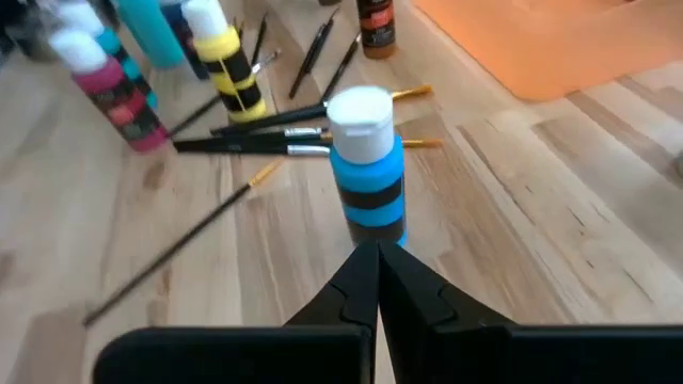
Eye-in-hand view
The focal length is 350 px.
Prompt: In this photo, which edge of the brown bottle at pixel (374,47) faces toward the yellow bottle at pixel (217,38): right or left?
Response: left

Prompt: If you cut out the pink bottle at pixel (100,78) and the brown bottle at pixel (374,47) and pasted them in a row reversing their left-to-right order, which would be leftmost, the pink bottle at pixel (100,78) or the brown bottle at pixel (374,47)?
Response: the brown bottle

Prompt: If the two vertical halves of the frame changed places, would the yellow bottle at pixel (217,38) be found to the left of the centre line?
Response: no

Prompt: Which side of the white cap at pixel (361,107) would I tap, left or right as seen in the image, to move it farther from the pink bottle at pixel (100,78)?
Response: left

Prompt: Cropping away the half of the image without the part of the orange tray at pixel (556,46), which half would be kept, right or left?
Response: right

